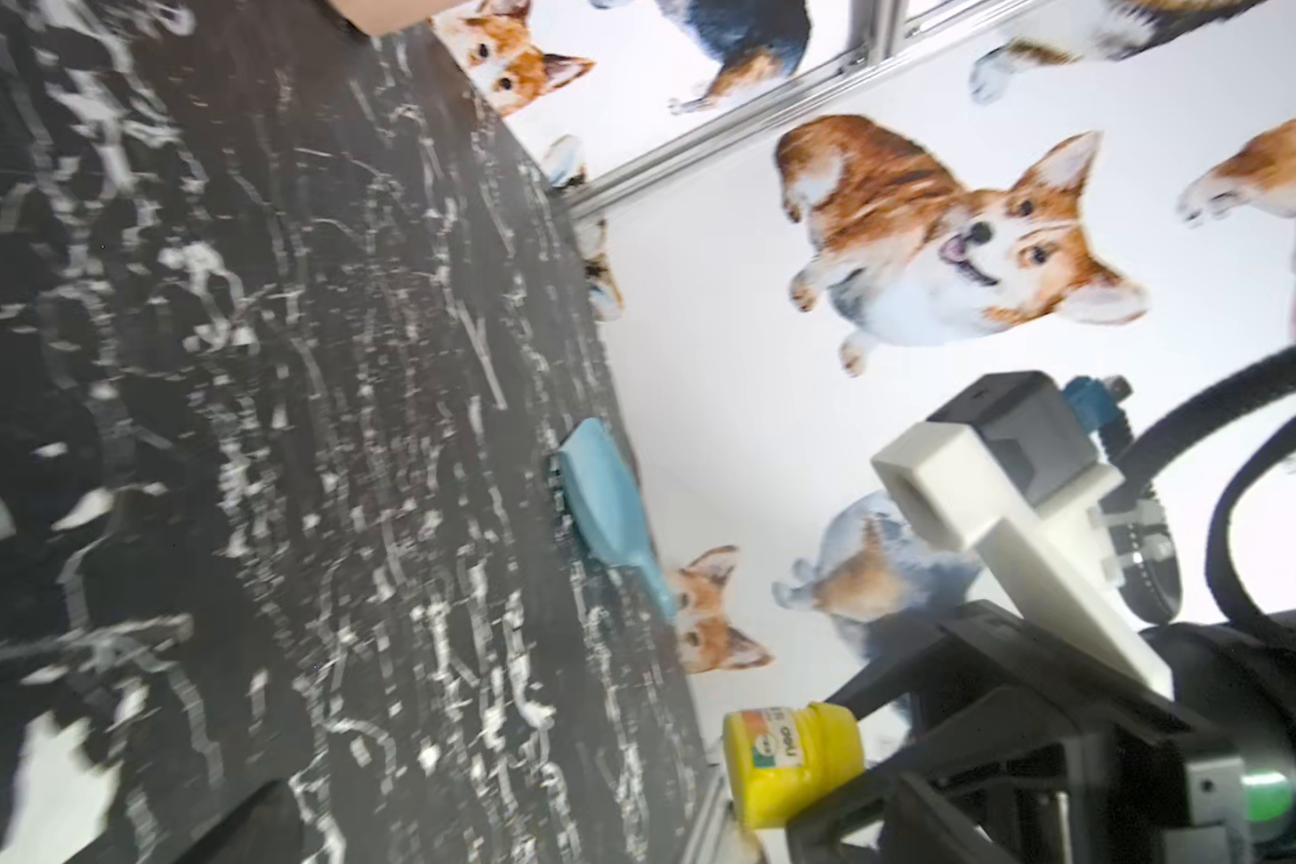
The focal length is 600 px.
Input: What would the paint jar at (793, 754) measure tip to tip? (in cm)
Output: approx. 4.2 centimeters
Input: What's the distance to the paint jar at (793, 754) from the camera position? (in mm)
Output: approx. 183 millimeters
